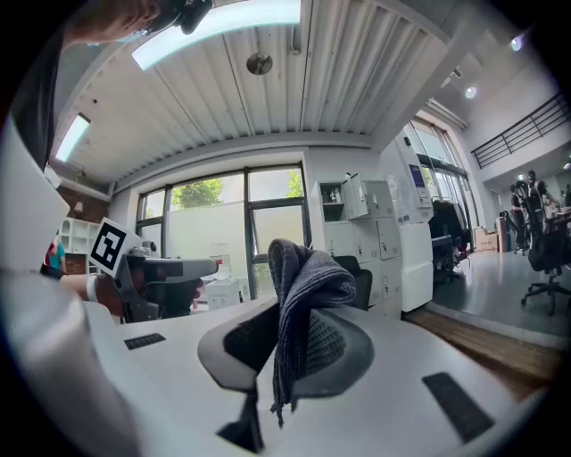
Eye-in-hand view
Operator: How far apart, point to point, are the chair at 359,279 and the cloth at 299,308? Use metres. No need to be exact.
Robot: ~1.2 metres
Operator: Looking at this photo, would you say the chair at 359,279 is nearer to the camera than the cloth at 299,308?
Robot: No
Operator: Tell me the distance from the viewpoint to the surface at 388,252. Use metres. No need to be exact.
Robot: Roughly 1.3 metres from the viewpoint.
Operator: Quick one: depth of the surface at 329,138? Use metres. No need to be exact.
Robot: About 1.9 metres from the camera.
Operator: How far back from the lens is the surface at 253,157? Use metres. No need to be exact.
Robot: 2.0 metres from the camera.
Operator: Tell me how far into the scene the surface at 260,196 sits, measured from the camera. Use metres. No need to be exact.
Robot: About 2.3 metres.
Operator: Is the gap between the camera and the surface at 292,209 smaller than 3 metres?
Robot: Yes
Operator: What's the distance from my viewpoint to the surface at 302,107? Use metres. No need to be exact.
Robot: Depth: 1.5 metres.
